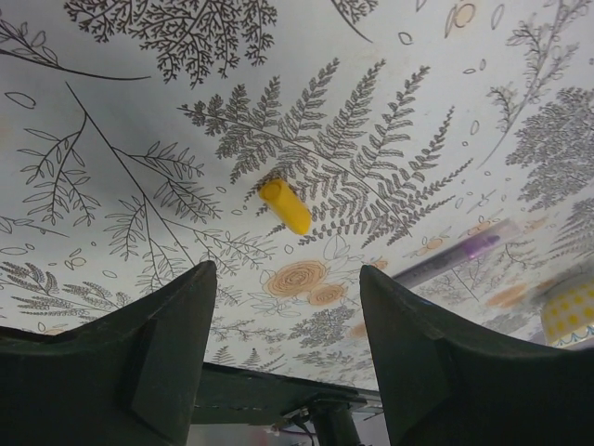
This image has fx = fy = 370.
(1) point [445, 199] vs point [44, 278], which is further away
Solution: point [445, 199]
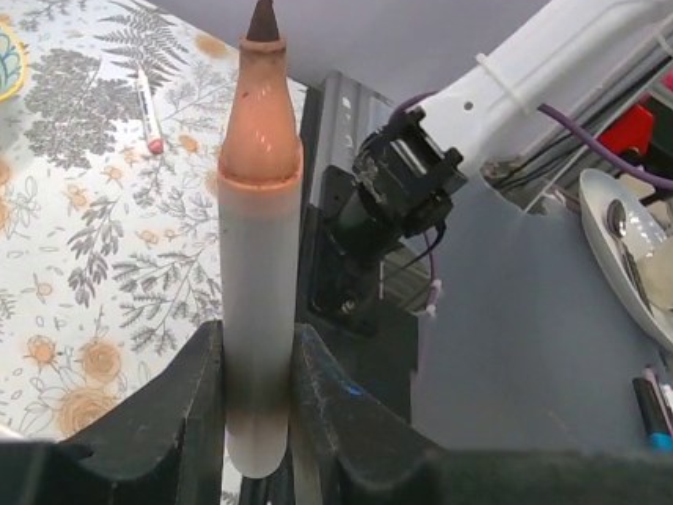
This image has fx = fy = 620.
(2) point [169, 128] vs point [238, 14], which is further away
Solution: point [238, 14]
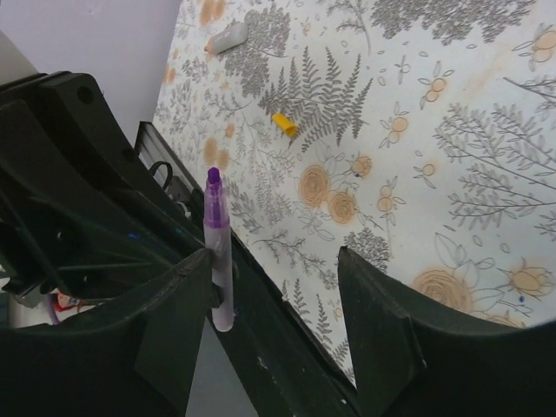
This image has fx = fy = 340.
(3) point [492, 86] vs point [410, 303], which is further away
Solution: point [492, 86]
